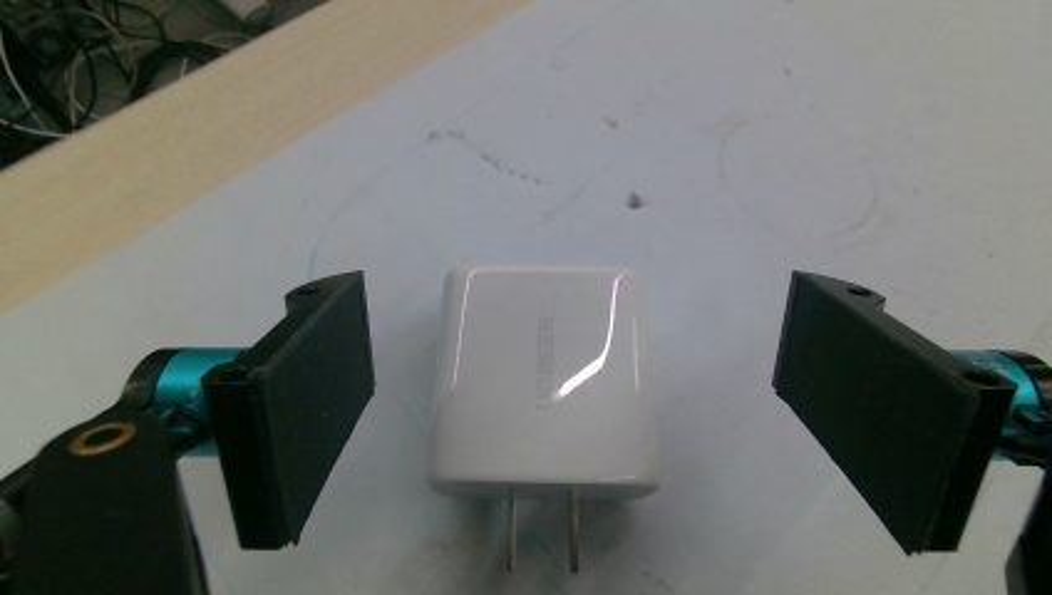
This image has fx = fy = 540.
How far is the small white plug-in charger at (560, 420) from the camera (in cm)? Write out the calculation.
Physical size: about 4.5 cm
Edge pixels: (435, 420), (653, 420)
Size in the image = 653 - 435 = 218 px
Depth = focal length * physical size / size in the image = 540 * 4.5 / 218 = 11.1 cm
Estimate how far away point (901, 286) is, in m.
0.154
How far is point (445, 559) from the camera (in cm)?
12.2
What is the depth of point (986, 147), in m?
0.178
